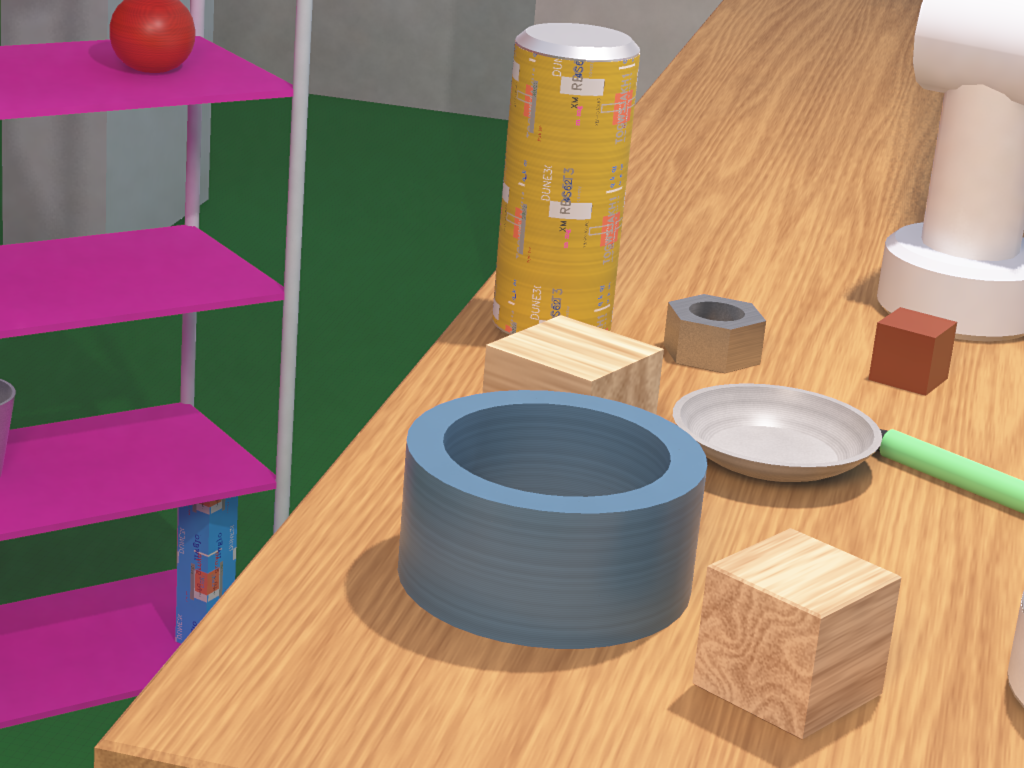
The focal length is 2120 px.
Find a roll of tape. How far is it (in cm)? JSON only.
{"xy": [550, 543], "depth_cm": 66.2}
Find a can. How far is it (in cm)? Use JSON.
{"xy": [564, 175], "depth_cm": 89.0}
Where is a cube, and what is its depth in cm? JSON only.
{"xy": [912, 351], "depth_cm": 90.6}
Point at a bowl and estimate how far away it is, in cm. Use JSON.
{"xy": [777, 431], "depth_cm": 84.8}
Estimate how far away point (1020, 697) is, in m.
0.66
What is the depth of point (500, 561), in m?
0.67
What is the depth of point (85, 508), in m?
2.02
